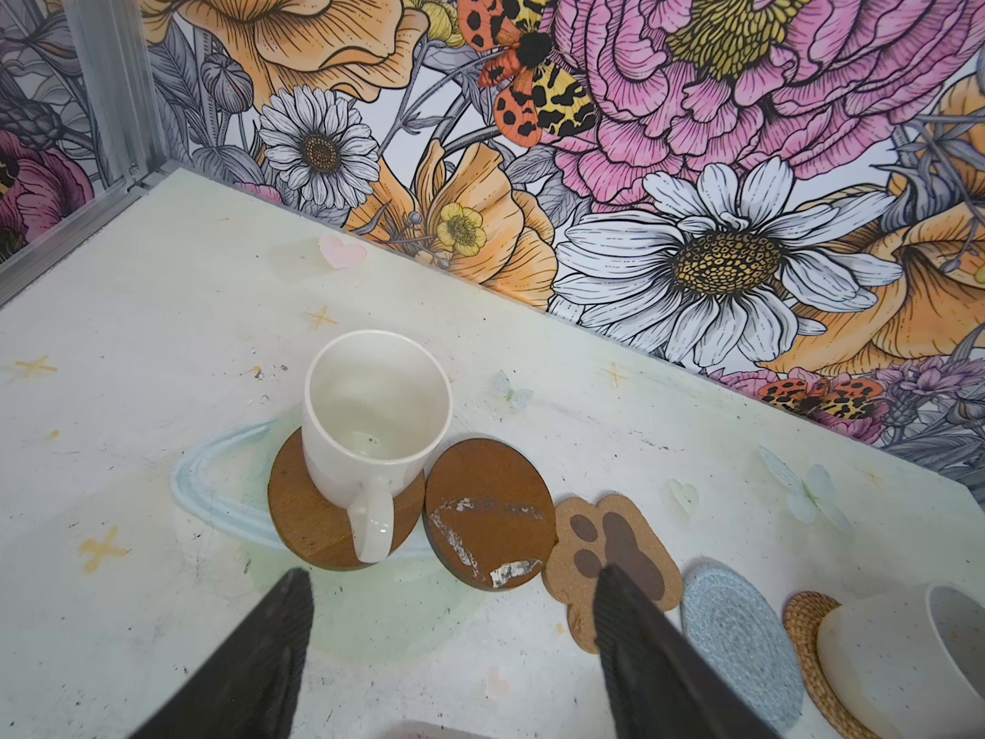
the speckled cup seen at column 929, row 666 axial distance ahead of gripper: 0.10 m
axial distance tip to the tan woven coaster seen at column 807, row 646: 0.15 m
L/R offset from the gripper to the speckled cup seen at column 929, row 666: 0.32 m to the right
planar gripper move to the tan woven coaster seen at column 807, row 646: 0.30 m to the right and 0.27 m down
